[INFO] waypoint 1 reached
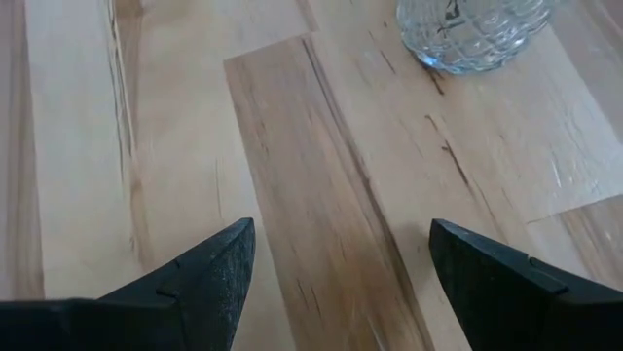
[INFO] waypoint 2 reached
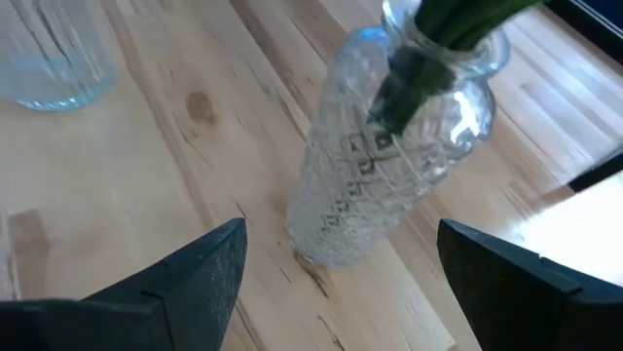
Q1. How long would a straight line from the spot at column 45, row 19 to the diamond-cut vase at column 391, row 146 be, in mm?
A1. About 201 mm

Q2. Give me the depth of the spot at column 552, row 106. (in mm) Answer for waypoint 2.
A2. About 306 mm

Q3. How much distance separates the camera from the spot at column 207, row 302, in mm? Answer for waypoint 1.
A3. About 69 mm

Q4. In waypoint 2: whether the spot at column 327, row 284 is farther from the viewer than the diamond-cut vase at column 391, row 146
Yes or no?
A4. Yes

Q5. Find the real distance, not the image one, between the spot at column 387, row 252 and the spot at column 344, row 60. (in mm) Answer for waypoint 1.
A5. About 79 mm

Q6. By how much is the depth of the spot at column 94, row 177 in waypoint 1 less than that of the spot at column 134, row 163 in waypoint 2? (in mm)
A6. 54 mm

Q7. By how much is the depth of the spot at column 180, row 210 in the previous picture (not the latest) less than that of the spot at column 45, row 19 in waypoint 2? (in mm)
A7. 46 mm

